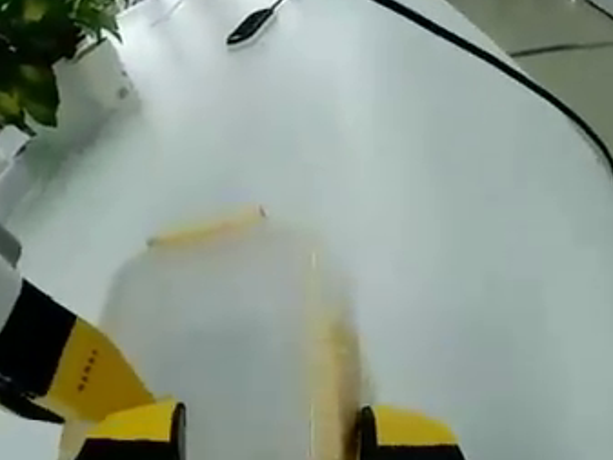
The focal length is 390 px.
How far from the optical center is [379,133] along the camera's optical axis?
294mm

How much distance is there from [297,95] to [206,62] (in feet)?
0.767

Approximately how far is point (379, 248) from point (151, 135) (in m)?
0.322

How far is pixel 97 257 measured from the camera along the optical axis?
313 millimetres

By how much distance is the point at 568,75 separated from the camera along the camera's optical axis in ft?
4.519

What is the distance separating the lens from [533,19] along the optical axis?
1.743 m

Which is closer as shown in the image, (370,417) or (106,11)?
(370,417)

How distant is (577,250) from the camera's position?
0.182 m

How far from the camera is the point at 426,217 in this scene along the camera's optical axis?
0.761ft

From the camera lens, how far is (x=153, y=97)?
1.658ft

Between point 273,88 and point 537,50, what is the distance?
72.89 inches

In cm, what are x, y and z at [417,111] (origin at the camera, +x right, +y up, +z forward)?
(9.2, 9.6, 29.7)

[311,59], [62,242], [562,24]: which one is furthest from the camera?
[562,24]

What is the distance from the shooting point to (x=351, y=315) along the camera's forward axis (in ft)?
0.680

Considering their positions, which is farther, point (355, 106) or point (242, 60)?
point (242, 60)

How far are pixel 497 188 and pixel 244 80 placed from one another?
12.57 inches

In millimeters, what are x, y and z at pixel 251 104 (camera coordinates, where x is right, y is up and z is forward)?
(-56, 132, 387)
